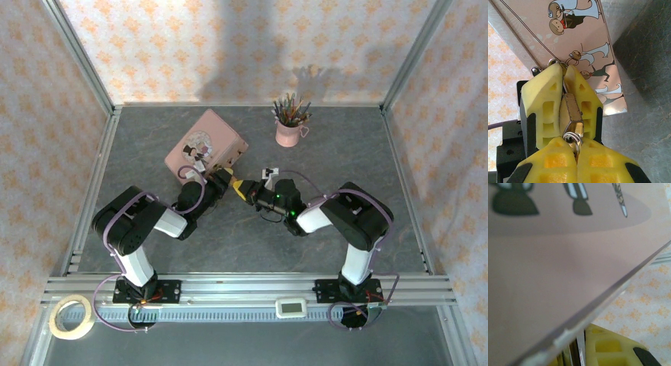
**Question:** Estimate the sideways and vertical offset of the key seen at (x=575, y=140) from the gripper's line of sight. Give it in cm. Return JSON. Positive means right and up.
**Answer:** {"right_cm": -0.2, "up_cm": 1.1}

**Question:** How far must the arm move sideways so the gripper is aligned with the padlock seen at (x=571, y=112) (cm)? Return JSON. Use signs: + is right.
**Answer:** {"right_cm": -0.5}

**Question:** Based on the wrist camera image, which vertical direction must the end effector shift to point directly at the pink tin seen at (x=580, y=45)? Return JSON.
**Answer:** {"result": "up"}

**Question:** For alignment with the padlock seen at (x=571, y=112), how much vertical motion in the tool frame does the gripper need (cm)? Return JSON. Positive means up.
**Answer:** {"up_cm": 2.3}

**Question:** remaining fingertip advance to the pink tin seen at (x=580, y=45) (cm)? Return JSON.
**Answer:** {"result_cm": 5.5}

